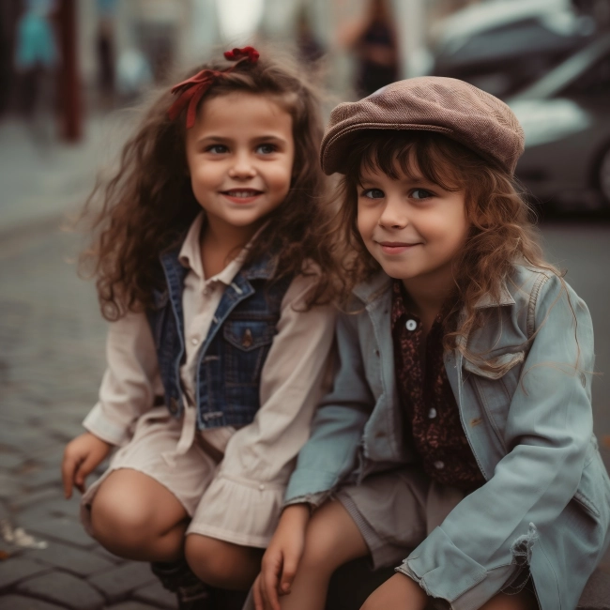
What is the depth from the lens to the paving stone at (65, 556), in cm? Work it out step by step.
Edge pixels: (29, 551), (101, 570)
Actual size across the view: about 22.1 cm
Size in the image = sqrt((101 - 29)^2 + (570 - 551)^2) = 74 px
Focal length: about 930 px
Depth = focal length * actual size / size in the image = 930 * 22.1 / 74 = 277.7 cm
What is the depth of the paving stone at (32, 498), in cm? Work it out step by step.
Edge pixels: (4, 504), (61, 492)
Actual size across the view: about 19.9 cm
Size in the image = sqrt((61 - 4)^2 + (504 - 492)^2) = 58 px
Depth = focal length * actual size / size in the image = 930 * 19.9 / 58 = 319.1 cm
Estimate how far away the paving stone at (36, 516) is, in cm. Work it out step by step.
Edge pixels: (16, 516), (56, 504)
Actual size across the view: about 13.6 cm
Size in the image = sqrt((56 - 16)^2 + (516 - 504)^2) = 42 px
Depth = focal length * actual size / size in the image = 930 * 13.6 / 42 = 301.1 cm
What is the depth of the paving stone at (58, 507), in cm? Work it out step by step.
Edge pixels: (38, 506), (79, 510)
Actual size across the view: about 13.5 cm
Size in the image = sqrt((79 - 38)^2 + (510 - 506)^2) = 41 px
Depth = focal length * actual size / size in the image = 930 * 13.5 / 41 = 306.2 cm
